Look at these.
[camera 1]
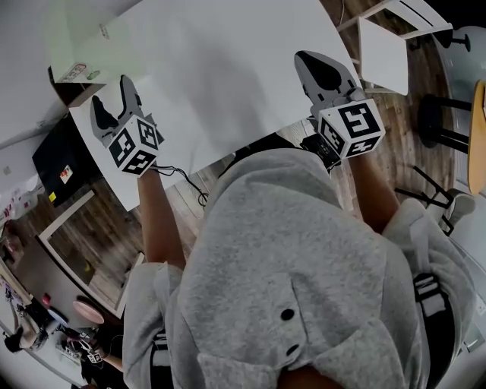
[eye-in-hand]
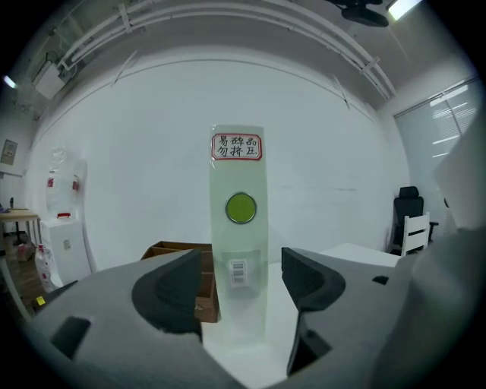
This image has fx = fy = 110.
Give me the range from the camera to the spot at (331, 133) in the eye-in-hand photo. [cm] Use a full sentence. The estimated depth of the spot at (331, 133) in the eye-in-hand photo from the camera is 73.3 cm.
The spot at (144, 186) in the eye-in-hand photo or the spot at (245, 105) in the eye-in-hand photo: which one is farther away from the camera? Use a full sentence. Of the pair the spot at (144, 186) in the eye-in-hand photo and the spot at (245, 105) in the eye-in-hand photo, the one farther out is the spot at (245, 105) in the eye-in-hand photo.
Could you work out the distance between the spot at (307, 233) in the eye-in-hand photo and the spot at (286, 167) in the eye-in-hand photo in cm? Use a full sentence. The actual distance between the spot at (307, 233) in the eye-in-hand photo and the spot at (286, 167) in the eye-in-hand photo is close to 42.3 cm.
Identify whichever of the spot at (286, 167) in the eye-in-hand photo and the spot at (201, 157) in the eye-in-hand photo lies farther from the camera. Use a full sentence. Of the spot at (286, 167) in the eye-in-hand photo and the spot at (201, 157) in the eye-in-hand photo, the more remote from the camera is the spot at (286, 167) in the eye-in-hand photo.
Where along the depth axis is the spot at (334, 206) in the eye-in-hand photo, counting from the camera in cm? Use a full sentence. From where the picture was taken, the spot at (334, 206) in the eye-in-hand photo is about 68.7 cm away.
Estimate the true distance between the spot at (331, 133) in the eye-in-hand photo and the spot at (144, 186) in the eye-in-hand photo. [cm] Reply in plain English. Straight-line distance, the spot at (331, 133) in the eye-in-hand photo to the spot at (144, 186) in the eye-in-hand photo: 133.2 cm.
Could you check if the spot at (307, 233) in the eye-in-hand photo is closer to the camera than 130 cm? Yes.
